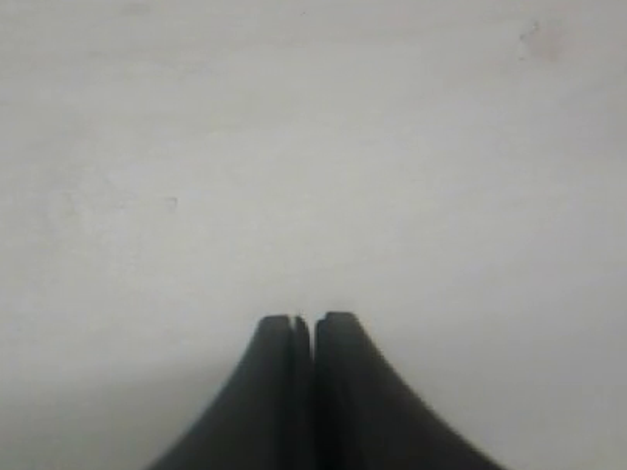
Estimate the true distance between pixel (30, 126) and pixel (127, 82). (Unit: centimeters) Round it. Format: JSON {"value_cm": 3}
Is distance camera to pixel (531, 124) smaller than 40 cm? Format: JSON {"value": true}
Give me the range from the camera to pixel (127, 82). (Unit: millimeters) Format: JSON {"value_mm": 251}
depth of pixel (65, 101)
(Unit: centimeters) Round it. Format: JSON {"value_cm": 25}
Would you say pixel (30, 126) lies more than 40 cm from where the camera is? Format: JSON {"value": false}
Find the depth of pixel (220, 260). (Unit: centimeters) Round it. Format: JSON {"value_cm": 25}
